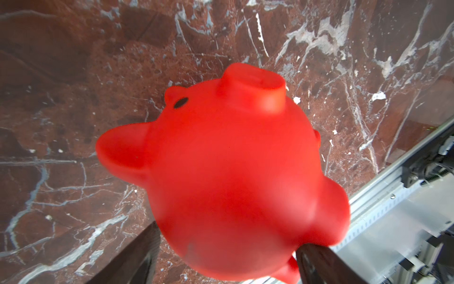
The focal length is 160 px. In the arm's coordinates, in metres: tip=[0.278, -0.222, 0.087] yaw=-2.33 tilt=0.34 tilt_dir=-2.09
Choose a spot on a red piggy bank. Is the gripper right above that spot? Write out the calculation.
Red piggy bank: at (223, 162)
Going straight down, the gripper lands at: (226, 231)
Offset right in the picture ~ -0.006 m
Offset up in the picture ~ 0.052 m
Picture right, in the arm's axes = (cos(yaw), sin(yaw)) = (cos(-2.33), sin(-2.33)) = (-0.688, -0.725)
Picture up, in the arm's axes = (-sin(yaw), cos(yaw)) = (0.725, -0.688)
Move = offset right * picture right + offset up * picture up = -0.006 * (-0.688, -0.725) + 0.052 * (0.725, -0.688) = (0.042, -0.031) m
New position = tip + move = (0.278, -0.222) + (0.042, -0.031) = (0.320, -0.253) m
Distance to move = sqrt(0.042**2 + (-0.031)**2) = 0.052 m
Lined up (within 0.02 m)? 0.052 >= 0.02, so no
